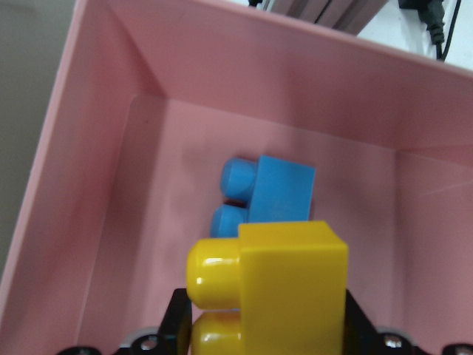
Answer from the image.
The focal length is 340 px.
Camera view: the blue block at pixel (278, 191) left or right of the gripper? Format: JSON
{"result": "right"}
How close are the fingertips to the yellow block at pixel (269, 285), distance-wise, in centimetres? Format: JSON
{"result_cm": 4.2}
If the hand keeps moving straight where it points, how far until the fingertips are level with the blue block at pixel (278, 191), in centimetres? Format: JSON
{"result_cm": 6.7}
